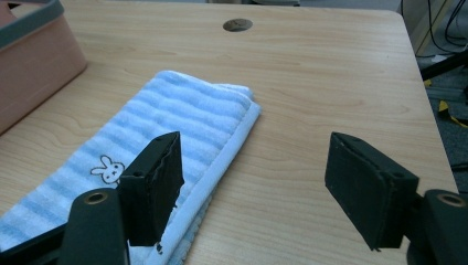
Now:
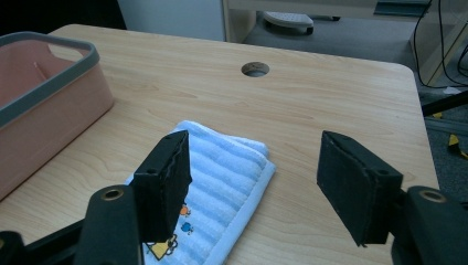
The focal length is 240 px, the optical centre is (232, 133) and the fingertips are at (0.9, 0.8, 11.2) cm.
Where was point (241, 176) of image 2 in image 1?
[224, 117]
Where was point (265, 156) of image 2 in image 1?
[249, 97]
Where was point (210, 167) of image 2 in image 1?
[190, 112]
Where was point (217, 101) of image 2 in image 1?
[198, 55]
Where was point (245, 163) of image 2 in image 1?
[228, 105]
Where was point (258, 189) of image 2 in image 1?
[243, 128]
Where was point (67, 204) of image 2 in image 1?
[36, 162]
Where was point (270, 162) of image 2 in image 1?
[256, 104]
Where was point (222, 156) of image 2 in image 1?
[203, 100]
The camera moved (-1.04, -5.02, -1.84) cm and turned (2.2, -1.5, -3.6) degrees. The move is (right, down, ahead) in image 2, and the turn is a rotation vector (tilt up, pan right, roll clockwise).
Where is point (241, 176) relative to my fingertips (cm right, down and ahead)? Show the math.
Match in image 1: (224, 117)
Lens distortion: small
Without the rotation = (224, 117) rotated by (-2.2, 1.5, 3.6) degrees = (231, 126)
Parallax in y = 126 − 176 = -50 px
Pixels from centre = 126 − 133 = -7 px
Depth = (focal length × move down − pixels from centre × move ahead) ÷ parallax = (240 × (-5.02) − (-7) × (-1.84)) ÷ (-50) = (-1204.8 − 12.88) ÷ (-50) = -1217.68 ÷ (-50) = 24.4 cm
Right of the camera = (x − centre x) × depth ÷ focal length = (241 − 232) × 24.4 ÷ 240 = 0.9 cm
Down from the camera = (y − centre y) × depth ÷ focal length = (176 − 133) × 24.4 ÷ 240 = 4.4 cm
From the fingertips = (right, down, depth) − fingertips = (0.9, 4.4, 24.4) − (0.9, 0.8, 11.2) = (0.0, 3.6, 13.2) cm
Between the fingers? no
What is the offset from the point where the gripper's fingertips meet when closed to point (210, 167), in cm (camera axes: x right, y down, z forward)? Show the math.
Match in image 1: (190, 112)
Lens distortion: small
Without the rotation = (190, 112) rotated by (-2.2, 1.5, 3.6) degrees = (198, 119)
Parallax in y = 119 − 167 = -48 px
Pixels from centre = 119 − 133 = -14 px
Depth = (focal length × move down − pixels from centre × move ahead) ÷ parallax = (240 × (-5.02) − (-14) × (-1.84)) ÷ (-48) = (-1204.8 − 25.76) ÷ (-48) = -1230.56 ÷ (-48) = 25.6 cm
Right of the camera = (x − centre x) × depth ÷ focal length = (210 − 232) × 25.6 ÷ 240 = -2.3 cm
Down from the camera = (y − centre y) × depth ÷ focal length = (167 − 133) × 25.6 ÷ 240 = 3.6 cm
From the fingertips = (right, down, depth) − fingertips = (-2.3, 3.6, 25.6) − (0.9, 0.8, 11.2) = (-3.2, 2.8, 14.4) cm
Between the fingers? no
